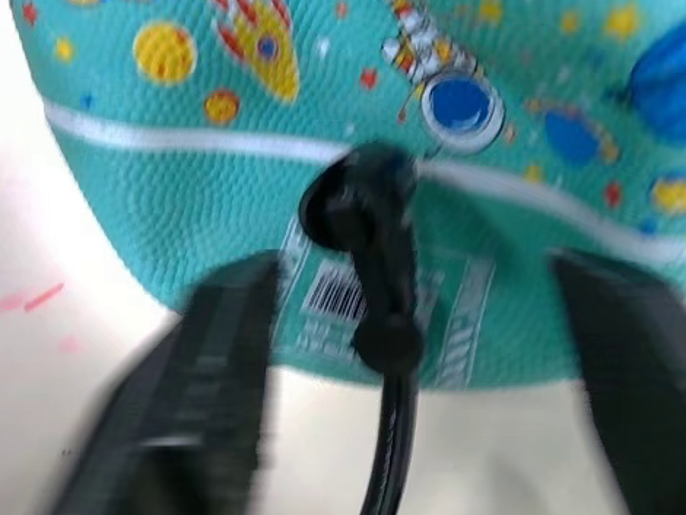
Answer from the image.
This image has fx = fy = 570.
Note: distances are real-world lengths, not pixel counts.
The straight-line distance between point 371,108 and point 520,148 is 3.4 cm.
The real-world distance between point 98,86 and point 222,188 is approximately 3.5 cm.
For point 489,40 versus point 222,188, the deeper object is point 222,188.
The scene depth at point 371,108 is 12.6 cm.
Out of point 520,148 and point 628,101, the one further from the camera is point 520,148.
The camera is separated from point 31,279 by 21.2 cm.
